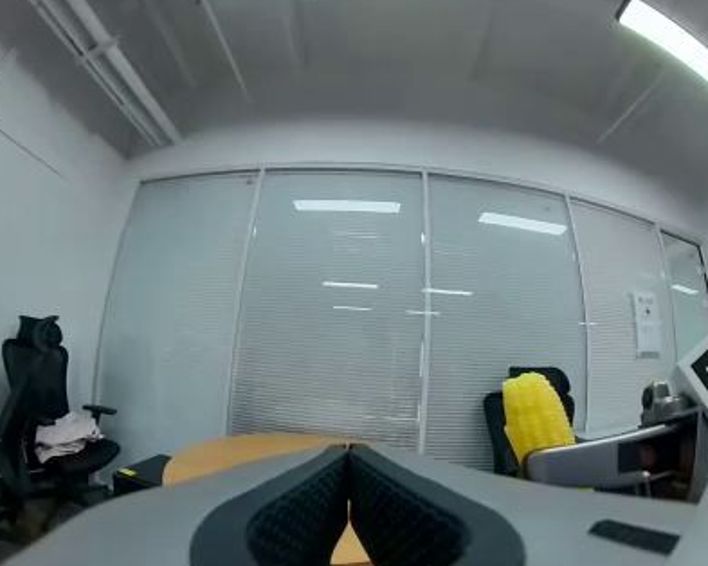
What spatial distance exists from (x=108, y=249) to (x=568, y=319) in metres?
3.220

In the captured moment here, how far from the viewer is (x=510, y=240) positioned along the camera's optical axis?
5.185ft

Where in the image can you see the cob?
(537,413)

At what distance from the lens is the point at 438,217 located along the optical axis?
163.2 cm

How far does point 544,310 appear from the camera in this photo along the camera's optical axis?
4.729 ft

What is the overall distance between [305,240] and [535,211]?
153.6 cm

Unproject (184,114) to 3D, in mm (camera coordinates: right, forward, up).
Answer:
(-1491, 2032, 1553)

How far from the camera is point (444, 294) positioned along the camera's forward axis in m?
1.483

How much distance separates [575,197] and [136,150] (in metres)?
3.602

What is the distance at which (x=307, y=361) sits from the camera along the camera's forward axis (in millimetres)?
1404

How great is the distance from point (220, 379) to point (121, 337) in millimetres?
841

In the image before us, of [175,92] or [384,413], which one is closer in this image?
[384,413]

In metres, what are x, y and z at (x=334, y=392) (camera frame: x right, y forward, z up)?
(-0.104, 1.351, -0.573)

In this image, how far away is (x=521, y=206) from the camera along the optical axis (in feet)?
5.440

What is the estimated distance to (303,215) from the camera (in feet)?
5.475

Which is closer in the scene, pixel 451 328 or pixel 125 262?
pixel 451 328

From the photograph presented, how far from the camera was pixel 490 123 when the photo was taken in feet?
6.188

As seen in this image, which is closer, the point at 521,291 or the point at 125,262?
the point at 521,291
